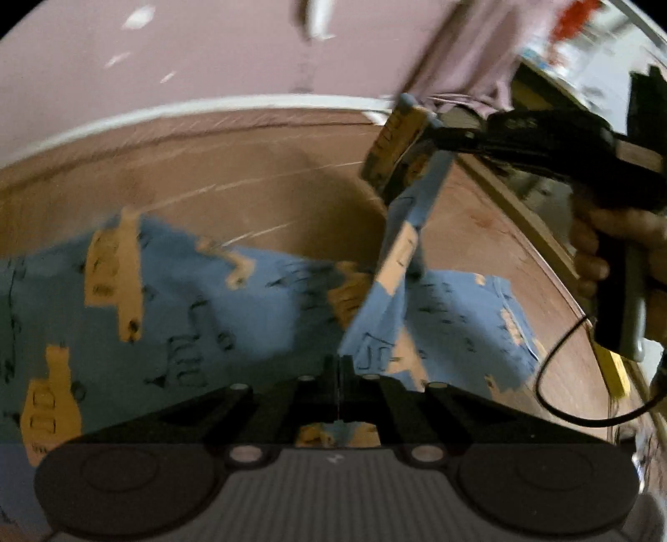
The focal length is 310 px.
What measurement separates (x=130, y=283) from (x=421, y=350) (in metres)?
0.229

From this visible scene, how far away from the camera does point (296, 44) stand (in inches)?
13.87

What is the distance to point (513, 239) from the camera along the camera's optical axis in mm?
519

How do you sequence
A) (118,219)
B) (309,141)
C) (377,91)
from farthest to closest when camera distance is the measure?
(377,91) > (309,141) > (118,219)

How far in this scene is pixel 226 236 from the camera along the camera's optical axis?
23.3cm

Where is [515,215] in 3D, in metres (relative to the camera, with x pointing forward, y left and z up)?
(0.556, -0.365, 0.149)

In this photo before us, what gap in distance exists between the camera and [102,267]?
0.167 meters

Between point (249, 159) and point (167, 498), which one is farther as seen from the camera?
point (249, 159)

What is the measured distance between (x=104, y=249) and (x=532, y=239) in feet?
2.237

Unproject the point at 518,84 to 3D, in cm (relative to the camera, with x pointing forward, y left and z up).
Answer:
(64.5, -52.5, 59.2)

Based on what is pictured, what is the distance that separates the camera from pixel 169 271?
19.2cm

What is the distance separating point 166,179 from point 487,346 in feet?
1.157

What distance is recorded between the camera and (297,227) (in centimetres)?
27.3

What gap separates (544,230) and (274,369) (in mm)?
629

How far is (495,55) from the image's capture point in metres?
0.487

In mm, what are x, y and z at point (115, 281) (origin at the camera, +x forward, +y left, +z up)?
(168, 146, 4)

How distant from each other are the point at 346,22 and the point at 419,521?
0.564 m

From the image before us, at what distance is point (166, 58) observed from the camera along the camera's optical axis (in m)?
0.245

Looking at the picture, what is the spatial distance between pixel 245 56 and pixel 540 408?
577mm

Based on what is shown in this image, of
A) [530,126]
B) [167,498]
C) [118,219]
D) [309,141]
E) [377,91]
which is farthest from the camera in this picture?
[377,91]

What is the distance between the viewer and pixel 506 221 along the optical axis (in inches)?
21.56

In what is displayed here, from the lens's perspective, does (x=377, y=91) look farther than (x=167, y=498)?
Yes

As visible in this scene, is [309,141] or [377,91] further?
[377,91]
